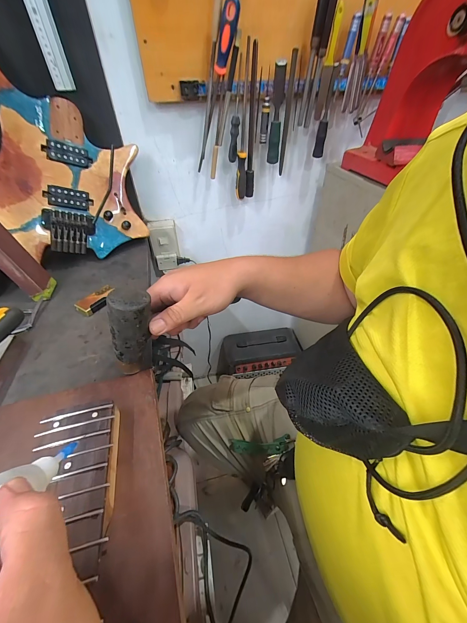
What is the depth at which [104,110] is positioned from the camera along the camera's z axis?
0.557 metres

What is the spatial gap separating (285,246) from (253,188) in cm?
23.8

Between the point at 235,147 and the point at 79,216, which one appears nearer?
the point at 79,216

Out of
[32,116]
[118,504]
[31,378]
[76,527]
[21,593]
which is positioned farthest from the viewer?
[32,116]

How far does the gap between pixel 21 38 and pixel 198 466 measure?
1.186m

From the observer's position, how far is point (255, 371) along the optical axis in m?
1.002

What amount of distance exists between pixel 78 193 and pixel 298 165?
0.550 metres

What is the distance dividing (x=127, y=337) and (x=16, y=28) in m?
0.619

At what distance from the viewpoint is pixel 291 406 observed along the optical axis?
28.5 cm

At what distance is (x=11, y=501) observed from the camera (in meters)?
0.132

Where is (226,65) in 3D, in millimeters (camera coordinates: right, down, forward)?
(-15, -473, 499)

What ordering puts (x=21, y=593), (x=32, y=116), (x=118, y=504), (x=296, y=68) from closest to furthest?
(x=21, y=593) < (x=118, y=504) < (x=32, y=116) < (x=296, y=68)

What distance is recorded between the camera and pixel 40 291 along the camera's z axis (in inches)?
17.81

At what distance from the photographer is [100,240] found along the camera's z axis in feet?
1.787

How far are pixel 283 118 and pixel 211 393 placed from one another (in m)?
0.650

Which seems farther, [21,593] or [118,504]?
[118,504]

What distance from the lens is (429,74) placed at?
1.510 ft

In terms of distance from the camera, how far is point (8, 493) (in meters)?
0.136

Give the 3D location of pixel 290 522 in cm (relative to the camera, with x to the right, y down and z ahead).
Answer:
(8.7, 32.5, 39.6)

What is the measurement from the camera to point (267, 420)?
1.618ft

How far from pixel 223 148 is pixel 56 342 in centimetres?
55.3

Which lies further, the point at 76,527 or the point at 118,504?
the point at 118,504

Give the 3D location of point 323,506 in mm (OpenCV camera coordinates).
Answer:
(101, 219, 289)
